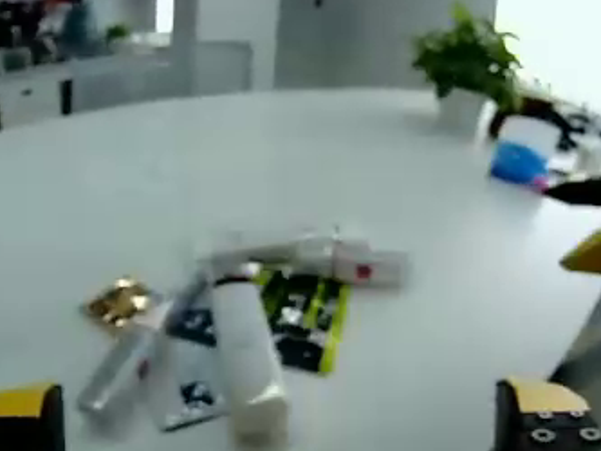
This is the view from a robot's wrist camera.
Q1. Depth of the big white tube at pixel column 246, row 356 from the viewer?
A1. about 0.245 m

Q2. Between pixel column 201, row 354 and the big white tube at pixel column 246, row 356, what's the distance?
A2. about 0.063 m

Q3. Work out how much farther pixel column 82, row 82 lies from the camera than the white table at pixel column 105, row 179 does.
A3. about 0.498 m

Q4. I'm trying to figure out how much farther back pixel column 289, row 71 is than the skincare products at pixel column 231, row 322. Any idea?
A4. about 3.179 m

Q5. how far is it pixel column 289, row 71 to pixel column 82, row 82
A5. about 2.656 m

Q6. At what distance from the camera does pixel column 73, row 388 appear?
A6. about 0.236 m

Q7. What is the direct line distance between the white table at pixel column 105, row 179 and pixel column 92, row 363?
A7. about 0.392 m

